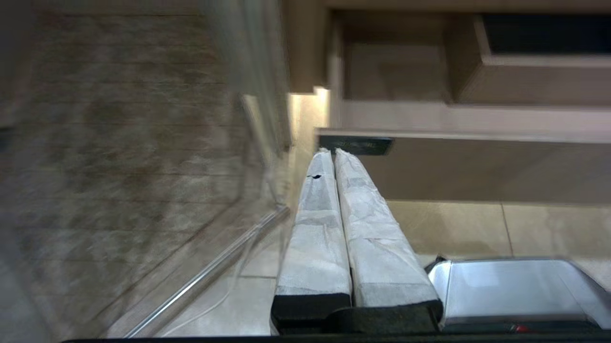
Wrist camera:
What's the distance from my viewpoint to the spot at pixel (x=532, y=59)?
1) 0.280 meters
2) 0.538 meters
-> 2) 0.538 meters
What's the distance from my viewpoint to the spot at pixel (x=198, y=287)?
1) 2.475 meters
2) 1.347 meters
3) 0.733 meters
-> 3) 0.733 meters
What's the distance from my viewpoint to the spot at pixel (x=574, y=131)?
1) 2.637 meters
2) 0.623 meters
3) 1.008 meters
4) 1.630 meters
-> 2) 0.623 meters
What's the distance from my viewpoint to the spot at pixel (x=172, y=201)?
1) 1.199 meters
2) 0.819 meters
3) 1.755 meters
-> 2) 0.819 meters
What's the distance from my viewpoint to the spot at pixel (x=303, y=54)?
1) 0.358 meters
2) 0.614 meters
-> 2) 0.614 meters
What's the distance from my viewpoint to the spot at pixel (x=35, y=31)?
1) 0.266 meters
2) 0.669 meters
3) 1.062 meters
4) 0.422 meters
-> 3) 1.062 meters
